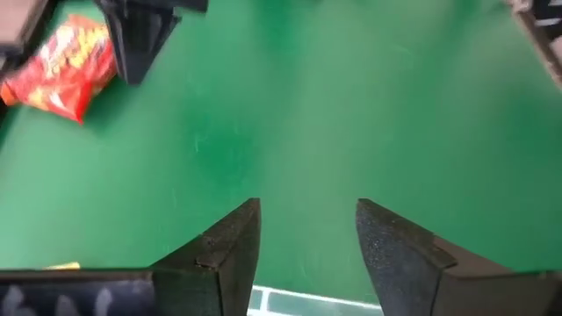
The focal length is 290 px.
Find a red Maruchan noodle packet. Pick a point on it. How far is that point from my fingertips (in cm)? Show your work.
Where the fingertips would meet: at (309, 210), depth ≈ 11.0 cm
Red Maruchan noodle packet: at (68, 70), depth ≈ 35.2 cm
Forward = object depth − fingertip depth = 35.2 − 11.0 = 24.2 cm
Right of the fingertips ≈ -27.9 cm
Down from the fingertips ≈ -13.2 cm
Distance = √(forward² + right² + down²) = √(24.2² + (-27.9)² + (-13.2)²) = 39.2 cm
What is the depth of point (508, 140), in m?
0.327
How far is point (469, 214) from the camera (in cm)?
29.2
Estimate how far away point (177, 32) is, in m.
0.433
